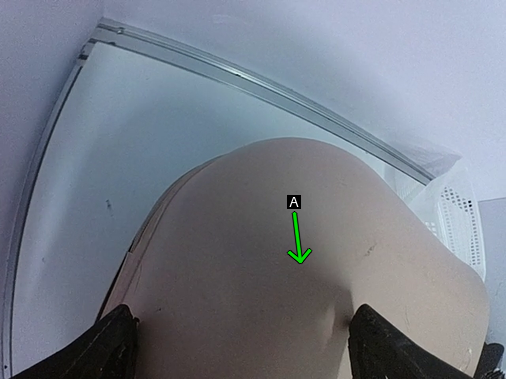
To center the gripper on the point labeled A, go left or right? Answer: right
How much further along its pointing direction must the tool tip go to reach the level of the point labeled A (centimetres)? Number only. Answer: 2.2
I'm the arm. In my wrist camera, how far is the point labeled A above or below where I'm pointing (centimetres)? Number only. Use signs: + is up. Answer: 1.3
